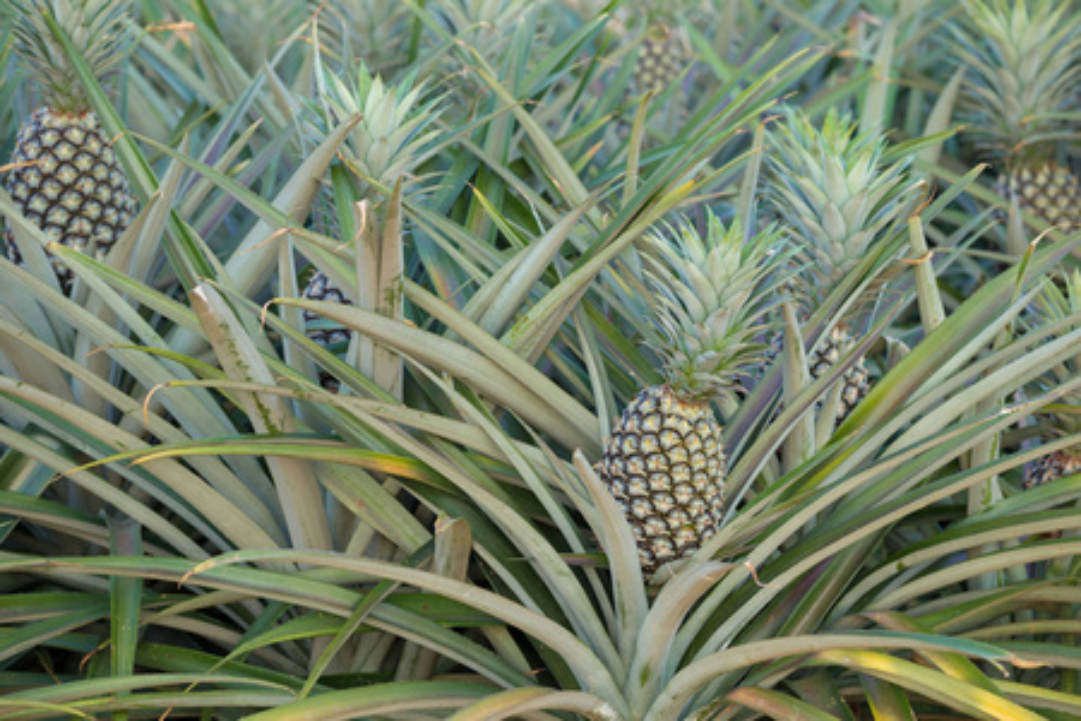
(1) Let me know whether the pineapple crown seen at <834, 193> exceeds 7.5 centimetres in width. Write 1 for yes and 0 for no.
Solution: 1
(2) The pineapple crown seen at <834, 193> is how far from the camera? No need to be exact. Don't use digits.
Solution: One hundred sixty-five centimetres
